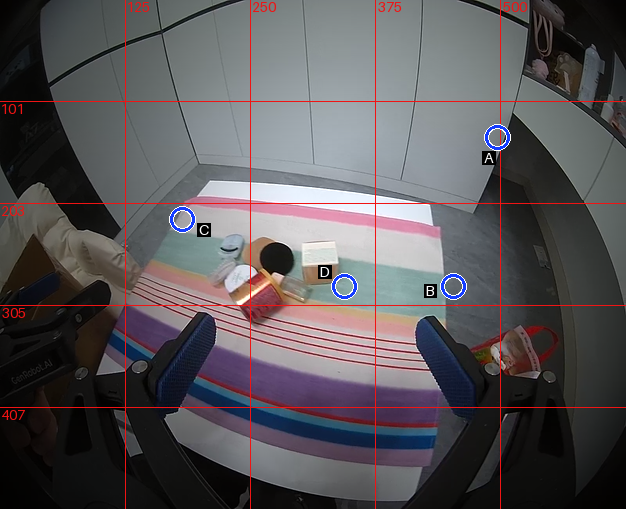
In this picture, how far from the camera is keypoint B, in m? 0.850 m.
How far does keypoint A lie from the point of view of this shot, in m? 0.741 m.
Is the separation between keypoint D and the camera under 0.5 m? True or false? True.
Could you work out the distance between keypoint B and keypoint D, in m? 0.712 m.
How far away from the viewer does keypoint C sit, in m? 0.490 m.
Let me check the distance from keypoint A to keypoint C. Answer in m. 1.197 m.
